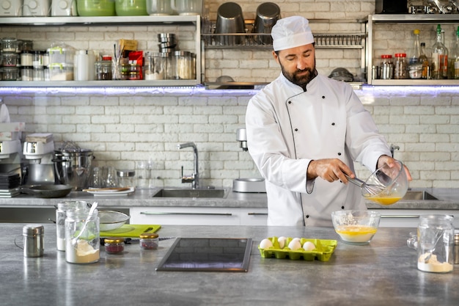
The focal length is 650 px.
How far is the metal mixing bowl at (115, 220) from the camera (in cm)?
309.2
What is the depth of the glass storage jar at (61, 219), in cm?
277.1
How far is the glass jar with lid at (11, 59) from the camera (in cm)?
539.8
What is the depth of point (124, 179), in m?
5.520
